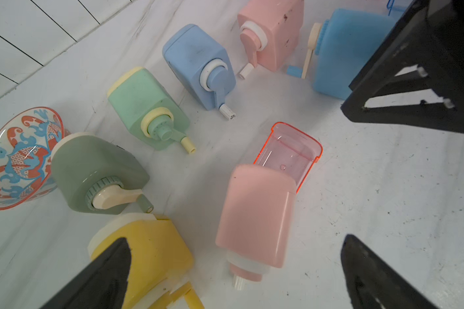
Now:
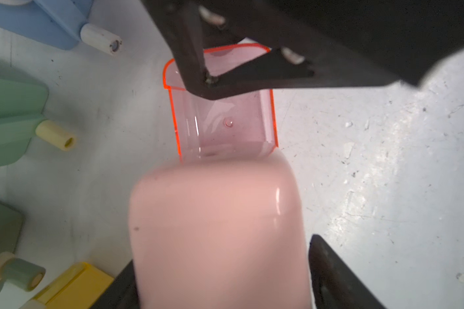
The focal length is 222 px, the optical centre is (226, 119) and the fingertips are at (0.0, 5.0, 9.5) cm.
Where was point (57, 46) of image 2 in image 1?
[204, 107]
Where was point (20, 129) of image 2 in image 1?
[179, 136]
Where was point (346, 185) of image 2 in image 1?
[330, 239]
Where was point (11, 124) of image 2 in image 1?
[178, 132]
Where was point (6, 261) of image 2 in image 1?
[140, 194]
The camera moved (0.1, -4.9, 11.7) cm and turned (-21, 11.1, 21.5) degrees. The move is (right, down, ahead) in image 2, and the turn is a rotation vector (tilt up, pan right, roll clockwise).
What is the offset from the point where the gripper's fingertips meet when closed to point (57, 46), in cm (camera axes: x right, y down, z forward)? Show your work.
In image 1: (204, 107)
Lens distortion: small
With the camera's turn undone = (204, 107) rotated by (21, -11.1, -21.5) degrees = (136, 39)
Parallax in x = 136 - 57 = 79 px
Pixels from centre = 136 - 226 = -90 px
Depth = (focal length * move right - pixels from centre * move ahead) / parallax = (222 * 0.1 - (-90) * 11.7) / 79 = (22.2 - (-1053)) / 79 = 1075.2 / 79 = 13.6 cm
Right of the camera ~ -10.5 cm
Down from the camera ~ -4.2 cm
From the fingertips = (right, down, depth) - fingertips = (-10.5, -4.2, 13.6) - (0.0, 5.0, 9.5) = (-10.5, -9.2, 4.1) cm
Between the fingers? no
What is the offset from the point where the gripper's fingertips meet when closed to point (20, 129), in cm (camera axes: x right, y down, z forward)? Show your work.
In image 1: (179, 136)
Lens distortion: small
With the camera's turn undone = (179, 136) rotated by (21, -11.1, -21.5) degrees = (125, 80)
Parallax in x = 125 - 20 = 105 px
Pixels from centre = 125 - 226 = -101 px
Depth = (focal length * move right - pixels from centre * move ahead) / parallax = (222 * 0.1 - (-101) * 11.7) / 105 = (22.2 - (-1181.7)) / 105 = 1203.9 / 105 = 11.5 cm
Right of the camera = (x - centre x) * depth / focal length = (20 - 226) * 11.5 / 222 = -10.7 cm
Down from the camera = (y - centre y) * depth / focal length = (129 - 119) * 11.5 / 222 = 0.5 cm
From the fingertips = (right, down, depth) - fingertips = (-10.7, 0.5, 11.5) - (0.0, 5.0, 9.5) = (-10.7, -4.5, 2.0) cm
Between the fingers? no
